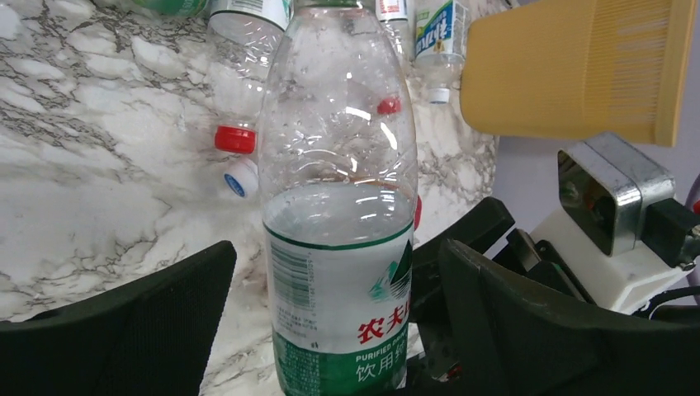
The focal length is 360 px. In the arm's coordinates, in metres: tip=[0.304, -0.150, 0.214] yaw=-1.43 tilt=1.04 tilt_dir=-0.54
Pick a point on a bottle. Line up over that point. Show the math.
Bottle: at (441, 16)
Where the gripper would land: (154, 201)
Error right in the picture ≈ 0.358 m
Error up in the picture ≈ 0.221 m
Picture right, in the arm's axes = (cos(yaw), sin(yaw)) = (cos(-1.43), sin(-1.43)) = (0.140, -0.990)
Picture up, in the arm's axes = (-sin(yaw), cos(yaw)) = (0.990, 0.140)
Move = error right · picture right + error up · picture up = 0.358 · (0.140, -0.990) + 0.221 · (0.990, 0.140) = (0.269, -0.323) m
New position = tip + move = (0.304, -0.150) + (0.269, -0.323) = (0.573, -0.473) m
Length of the move = √(0.269² + (-0.323)²) = 0.420 m
Lined up before the move (within 0.02 m)? 0.420 ≥ 0.02, so no
